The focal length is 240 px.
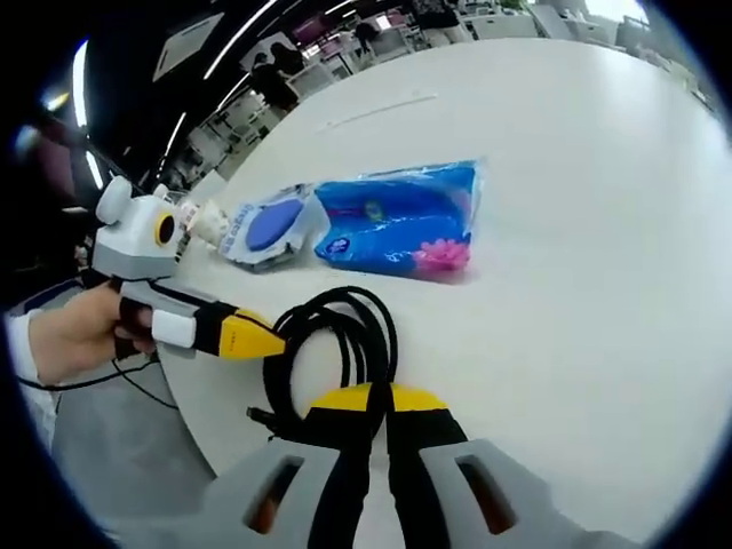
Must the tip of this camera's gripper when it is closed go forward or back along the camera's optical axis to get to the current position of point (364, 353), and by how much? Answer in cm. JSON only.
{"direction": "forward", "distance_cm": 2.1}

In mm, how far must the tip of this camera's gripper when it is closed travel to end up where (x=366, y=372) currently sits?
24

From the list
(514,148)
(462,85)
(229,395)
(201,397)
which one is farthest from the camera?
(462,85)

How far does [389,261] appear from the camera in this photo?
16.5 cm

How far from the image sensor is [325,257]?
20.0 centimetres

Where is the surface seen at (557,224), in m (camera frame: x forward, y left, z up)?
(0.126, -0.120, 0.036)

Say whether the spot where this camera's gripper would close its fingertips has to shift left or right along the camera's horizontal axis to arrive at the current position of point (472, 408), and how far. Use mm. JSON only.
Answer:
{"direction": "right", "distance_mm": 38}

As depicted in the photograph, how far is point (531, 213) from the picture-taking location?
0.457 ft

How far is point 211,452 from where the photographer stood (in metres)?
0.169

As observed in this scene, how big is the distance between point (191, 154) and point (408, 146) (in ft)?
20.436

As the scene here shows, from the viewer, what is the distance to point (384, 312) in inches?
5.94

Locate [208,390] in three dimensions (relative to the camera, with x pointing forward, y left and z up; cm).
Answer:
(21.4, 20.1, -13.3)

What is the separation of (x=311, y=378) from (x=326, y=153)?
32.6cm

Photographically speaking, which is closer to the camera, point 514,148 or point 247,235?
point 514,148

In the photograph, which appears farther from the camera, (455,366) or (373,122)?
(373,122)

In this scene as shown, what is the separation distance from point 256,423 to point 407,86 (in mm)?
579

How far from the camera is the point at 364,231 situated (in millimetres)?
193

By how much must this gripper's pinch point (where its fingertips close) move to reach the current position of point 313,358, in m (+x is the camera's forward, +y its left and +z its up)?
(0.040, 0.058, -0.003)

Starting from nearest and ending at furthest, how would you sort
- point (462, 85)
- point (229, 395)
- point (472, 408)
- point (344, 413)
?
point (344, 413) < point (472, 408) < point (229, 395) < point (462, 85)

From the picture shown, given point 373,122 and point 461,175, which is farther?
point 373,122

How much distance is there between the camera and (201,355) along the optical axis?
0.253 metres

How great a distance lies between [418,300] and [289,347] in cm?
10.4

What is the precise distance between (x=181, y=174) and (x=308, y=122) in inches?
225.95

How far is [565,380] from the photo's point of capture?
0.286 ft

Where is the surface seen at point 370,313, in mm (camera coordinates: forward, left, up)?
(155, 5, -23)

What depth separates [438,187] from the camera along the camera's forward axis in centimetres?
15.2

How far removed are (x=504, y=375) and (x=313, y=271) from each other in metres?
0.173
